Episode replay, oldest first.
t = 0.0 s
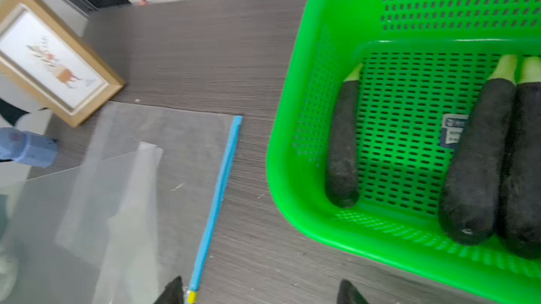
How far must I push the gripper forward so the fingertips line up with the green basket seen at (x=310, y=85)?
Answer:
The approach depth from the fingertips to the green basket seen at (x=310, y=85) is about 188mm.
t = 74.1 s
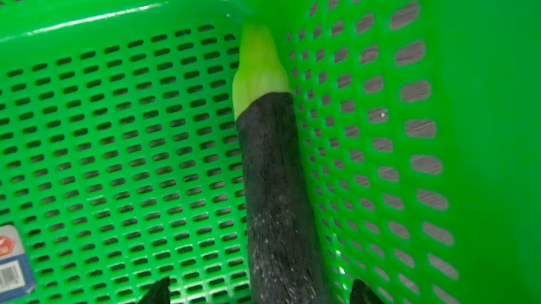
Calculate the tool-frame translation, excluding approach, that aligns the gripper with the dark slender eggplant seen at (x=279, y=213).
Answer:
Aligning the claw with the dark slender eggplant seen at (x=279, y=213) in the tool frame takes 6mm to the right and 20mm up.
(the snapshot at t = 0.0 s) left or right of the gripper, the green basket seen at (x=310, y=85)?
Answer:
With respect to the fingers, the green basket seen at (x=310, y=85) is located on the right.
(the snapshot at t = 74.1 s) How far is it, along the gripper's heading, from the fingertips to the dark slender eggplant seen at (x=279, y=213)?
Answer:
The forward offset of the dark slender eggplant seen at (x=279, y=213) from the gripper's fingertips along the gripper's axis is 19mm.
